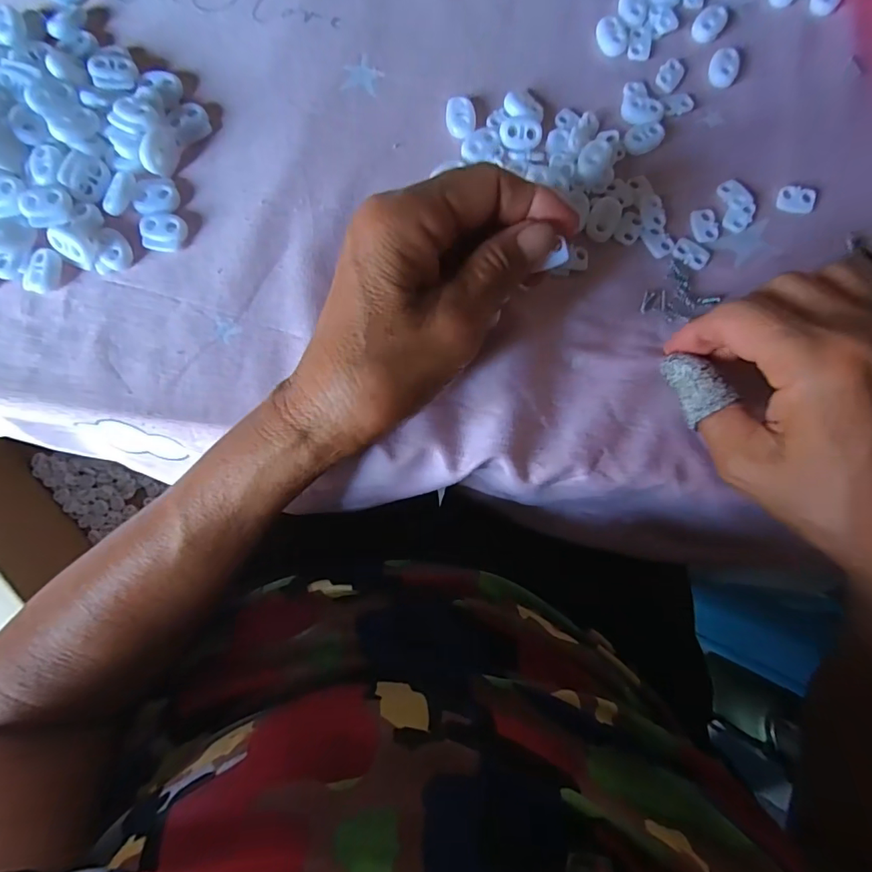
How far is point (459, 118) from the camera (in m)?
0.26
